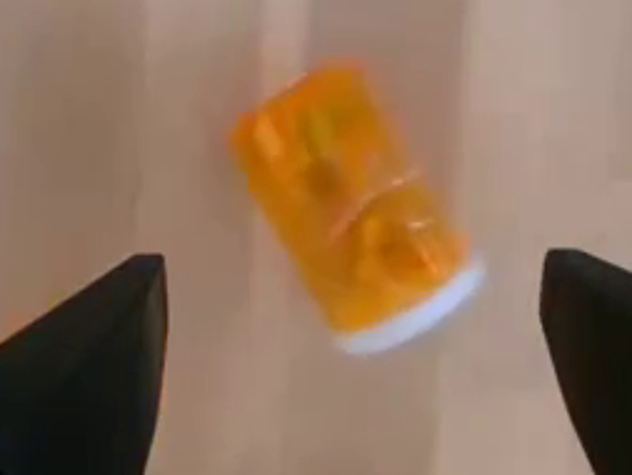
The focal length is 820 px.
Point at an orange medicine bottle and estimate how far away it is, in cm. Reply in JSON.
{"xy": [390, 271], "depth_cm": 20.6}
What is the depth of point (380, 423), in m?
0.25
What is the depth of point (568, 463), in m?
0.26
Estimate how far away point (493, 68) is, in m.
0.24
